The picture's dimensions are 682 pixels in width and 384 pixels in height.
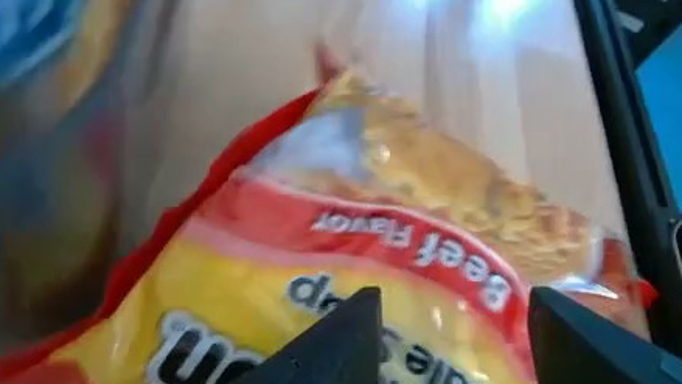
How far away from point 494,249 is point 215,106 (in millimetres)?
99

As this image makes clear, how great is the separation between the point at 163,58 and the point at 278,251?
0.303 feet

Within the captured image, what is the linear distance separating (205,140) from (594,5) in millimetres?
246

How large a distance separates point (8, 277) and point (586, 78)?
0.248 m

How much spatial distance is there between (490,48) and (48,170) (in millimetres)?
183

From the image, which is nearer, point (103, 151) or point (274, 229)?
point (274, 229)

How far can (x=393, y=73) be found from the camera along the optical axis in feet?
0.665

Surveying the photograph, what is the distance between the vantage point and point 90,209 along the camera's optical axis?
0.139 meters

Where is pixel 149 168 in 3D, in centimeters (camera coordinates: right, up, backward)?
(-5.3, 0.6, -15.0)

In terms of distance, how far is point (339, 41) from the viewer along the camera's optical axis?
0.204 metres

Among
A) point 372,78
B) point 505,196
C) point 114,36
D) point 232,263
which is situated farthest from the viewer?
point 372,78

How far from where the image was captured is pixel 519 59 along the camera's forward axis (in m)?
0.236

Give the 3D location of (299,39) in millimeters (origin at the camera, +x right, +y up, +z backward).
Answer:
(-15, 58, -198)

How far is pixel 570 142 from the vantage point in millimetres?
215

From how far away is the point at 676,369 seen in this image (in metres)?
0.062

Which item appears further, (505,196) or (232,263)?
(505,196)

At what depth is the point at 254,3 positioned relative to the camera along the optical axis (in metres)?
0.201

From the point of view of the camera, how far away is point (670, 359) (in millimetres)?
65

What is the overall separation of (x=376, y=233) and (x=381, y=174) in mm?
20

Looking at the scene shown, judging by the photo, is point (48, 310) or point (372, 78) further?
point (372, 78)

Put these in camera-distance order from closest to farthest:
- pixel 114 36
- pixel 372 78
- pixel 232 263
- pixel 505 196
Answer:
pixel 232 263, pixel 505 196, pixel 114 36, pixel 372 78

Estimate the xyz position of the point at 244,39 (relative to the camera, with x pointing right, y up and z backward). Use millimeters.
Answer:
(-34, 54, -189)

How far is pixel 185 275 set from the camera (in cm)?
10.7
